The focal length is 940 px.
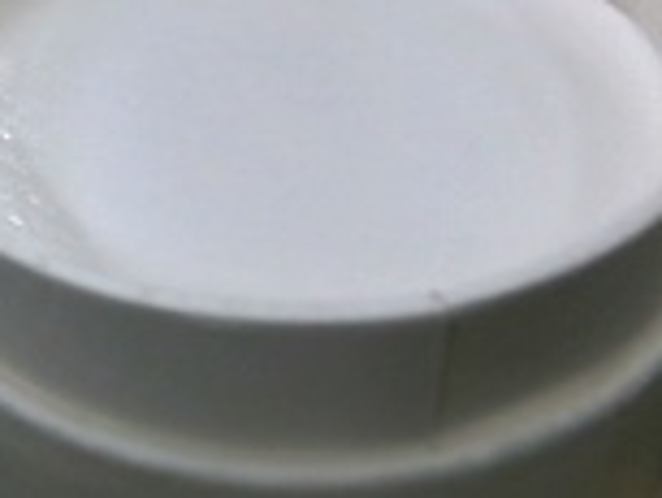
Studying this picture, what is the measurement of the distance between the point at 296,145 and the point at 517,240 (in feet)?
0.054

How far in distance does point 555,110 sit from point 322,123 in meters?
0.017

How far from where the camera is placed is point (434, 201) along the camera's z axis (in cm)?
6.6

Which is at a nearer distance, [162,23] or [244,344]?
[244,344]

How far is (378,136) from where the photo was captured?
0.069 m

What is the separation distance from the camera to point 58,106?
69 mm

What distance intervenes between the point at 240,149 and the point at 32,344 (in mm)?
21

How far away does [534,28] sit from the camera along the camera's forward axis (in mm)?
77

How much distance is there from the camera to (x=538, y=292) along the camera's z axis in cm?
5.4

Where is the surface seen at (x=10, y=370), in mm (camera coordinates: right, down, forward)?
(-20, 8, 57)

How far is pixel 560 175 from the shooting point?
6.8 cm

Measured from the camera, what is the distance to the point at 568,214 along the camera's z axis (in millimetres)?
66

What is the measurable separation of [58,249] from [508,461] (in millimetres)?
31

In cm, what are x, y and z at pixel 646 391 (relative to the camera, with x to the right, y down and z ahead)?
(2.0, 0.9, 6.5)

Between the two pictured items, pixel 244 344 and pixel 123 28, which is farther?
pixel 123 28

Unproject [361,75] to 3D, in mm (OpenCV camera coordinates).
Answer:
(2, -13, 73)

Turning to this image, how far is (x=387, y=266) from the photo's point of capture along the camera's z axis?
0.062 m

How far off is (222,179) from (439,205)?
1.5cm

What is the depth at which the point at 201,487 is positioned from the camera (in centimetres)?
5.6

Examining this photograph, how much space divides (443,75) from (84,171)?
0.093 feet
